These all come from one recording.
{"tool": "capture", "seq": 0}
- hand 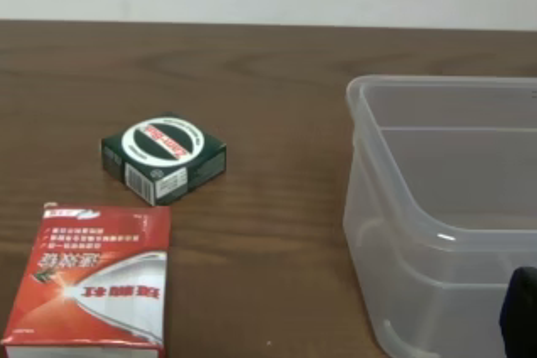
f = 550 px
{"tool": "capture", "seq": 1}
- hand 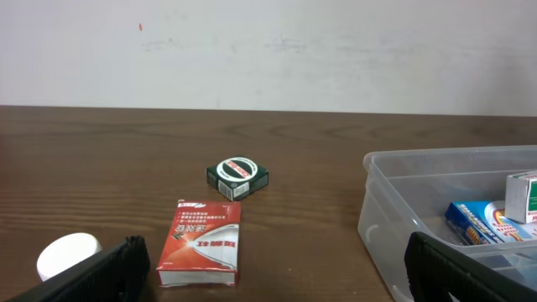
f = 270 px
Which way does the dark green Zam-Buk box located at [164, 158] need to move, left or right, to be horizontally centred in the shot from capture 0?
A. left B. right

B. right

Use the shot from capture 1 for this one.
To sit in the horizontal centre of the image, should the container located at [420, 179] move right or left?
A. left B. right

A. left

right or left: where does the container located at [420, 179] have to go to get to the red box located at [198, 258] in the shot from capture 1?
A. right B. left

B. left

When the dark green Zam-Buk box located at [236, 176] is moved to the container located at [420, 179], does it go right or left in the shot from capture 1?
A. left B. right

B. right

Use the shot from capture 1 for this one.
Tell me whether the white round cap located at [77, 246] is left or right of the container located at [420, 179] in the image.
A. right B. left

B. left

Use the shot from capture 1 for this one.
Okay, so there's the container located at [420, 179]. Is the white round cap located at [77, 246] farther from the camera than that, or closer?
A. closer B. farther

A. closer

